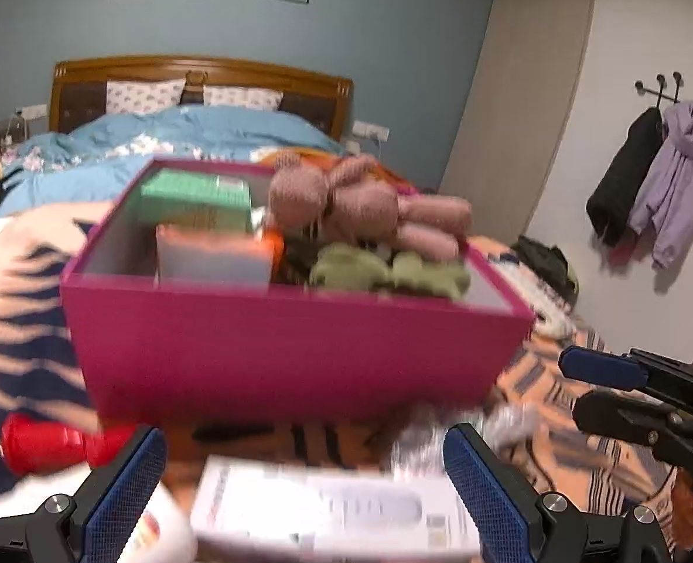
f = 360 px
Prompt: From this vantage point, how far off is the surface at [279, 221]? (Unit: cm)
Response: Around 31 cm.

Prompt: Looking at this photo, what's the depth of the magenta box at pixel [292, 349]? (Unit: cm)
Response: About 19 cm from the camera.

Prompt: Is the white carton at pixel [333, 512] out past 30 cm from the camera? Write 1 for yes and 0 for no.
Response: 0

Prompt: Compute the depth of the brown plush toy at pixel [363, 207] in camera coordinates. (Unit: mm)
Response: I'd say 311 mm.

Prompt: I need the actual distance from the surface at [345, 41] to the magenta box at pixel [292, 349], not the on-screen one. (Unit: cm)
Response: 224 cm or so.

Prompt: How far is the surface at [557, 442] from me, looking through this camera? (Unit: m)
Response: That's 0.27 m.

